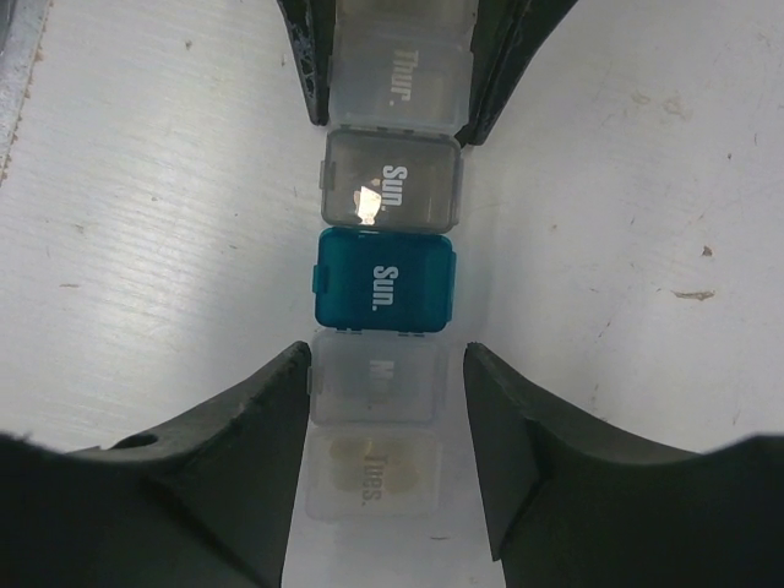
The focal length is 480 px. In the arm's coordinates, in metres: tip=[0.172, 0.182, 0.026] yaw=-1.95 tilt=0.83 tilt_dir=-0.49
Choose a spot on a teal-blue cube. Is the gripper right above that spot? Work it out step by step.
Teal-blue cube: pixel (376, 281)
Where the gripper would land: (389, 353)
Error right in the image ≈ -0.005 m
Error up in the image ≈ 0.023 m
Image right, in the arm's axes = (cos(yaw), sin(yaw)) = (cos(-1.95), sin(-1.95)) = (-0.370, -0.929)
Image up, in the arm's axes = (-sin(yaw), cos(yaw)) = (0.929, -0.370)
Move = error right × image right + error up × image up = -0.005 × (-0.370, -0.929) + 0.023 × (0.929, -0.370) = (0.023, -0.004) m
New position = tip + move = (0.172, 0.182) + (0.023, -0.004) = (0.195, 0.178) m
Distance to move = √(0.023² + (-0.004)²) = 0.023 m
Lined up (within 0.02 m)? 0.023 ≥ 0.02, so no
